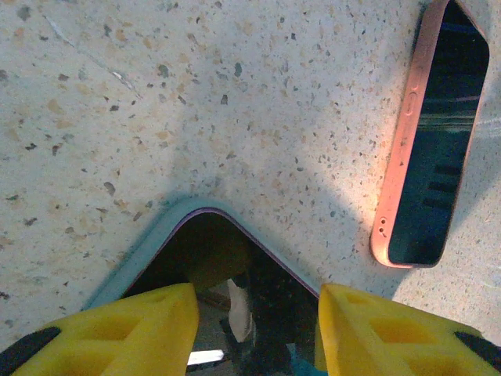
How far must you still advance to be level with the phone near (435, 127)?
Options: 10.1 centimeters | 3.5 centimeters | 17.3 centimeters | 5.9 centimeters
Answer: 10.1 centimeters
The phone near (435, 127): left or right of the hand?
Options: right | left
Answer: right
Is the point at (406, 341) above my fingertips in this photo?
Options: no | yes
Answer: no
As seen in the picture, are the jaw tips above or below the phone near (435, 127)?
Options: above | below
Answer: below
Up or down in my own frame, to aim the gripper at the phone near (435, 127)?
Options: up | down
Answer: up
